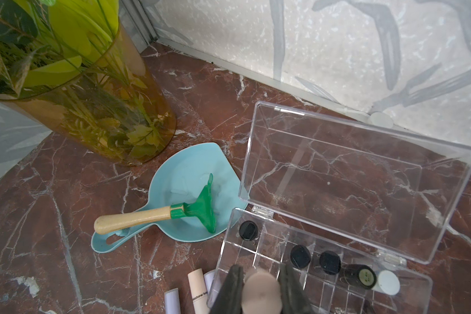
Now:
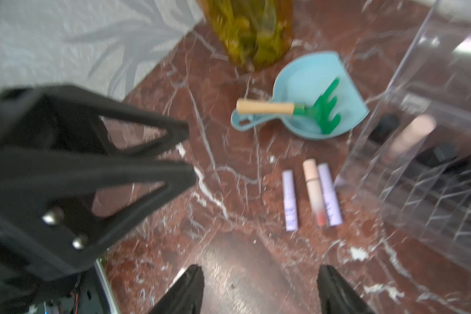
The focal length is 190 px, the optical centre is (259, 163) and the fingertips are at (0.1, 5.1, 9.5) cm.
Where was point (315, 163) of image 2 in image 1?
[201, 274]
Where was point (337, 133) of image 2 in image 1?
[222, 229]
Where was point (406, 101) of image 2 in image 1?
[257, 211]
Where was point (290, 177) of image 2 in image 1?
[174, 300]
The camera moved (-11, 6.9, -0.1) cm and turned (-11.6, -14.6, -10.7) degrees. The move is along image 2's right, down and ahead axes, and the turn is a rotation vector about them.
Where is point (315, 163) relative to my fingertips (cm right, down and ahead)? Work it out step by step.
Same point in image 1: (201, 274)
Lens distortion: small
With the camera's turn undone = (201, 274) rotated by (11.6, 14.6, 10.7) degrees = (240, 217)
Parallax in x = 240 - 315 = -75 px
Pixels from centre = 240 - 259 = -19 px
Depth = (focal length * move right - pixels from centre * move ahead) / parallax = (190 * (-11) - (-19) * (-0.1)) / (-75) = (-2090 - 1.9) / (-75) = -2091.9 / (-75) = 27.9 cm
Right of the camera = (x - centre x) * depth / focal length = (315 - 259) * 27.9 / 190 = 8.2 cm
Down from the camera = (y - centre y) * depth / focal length = (163 - 163) * 27.9 / 190 = 0.0 cm
From the fingertips = (right, down, depth) - fingertips = (8.2, 0.0, 27.9) - (0.1, 5.1, 9.5) = (8.1, -5.1, 18.4) cm
Between the fingers? no
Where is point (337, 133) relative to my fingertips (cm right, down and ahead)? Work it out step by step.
Same point in image 1: (222, 229)
Lens distortion: small
With the camera's turn undone = (222, 229) rotated by (11.6, 14.6, 10.7) degrees = (264, 184)
Parallax in x = 264 - 337 = -73 px
Pixels from centre = 264 - 259 = 5 px
Depth = (focal length * move right - pixels from centre * move ahead) / parallax = (190 * (-11) - 5 * (-0.1)) / (-73) = (-2090 - (-0.5)) / (-73) = -2089.5 / (-73) = 28.6 cm
Right of the camera: about 11.7 cm
Down from the camera: about -4.2 cm
From the fingertips = (right, down, depth) - fingertips = (11.7, -4.2, 28.6) - (0.1, 5.1, 9.5) = (11.6, -9.3, 19.1) cm
Between the fingers? no
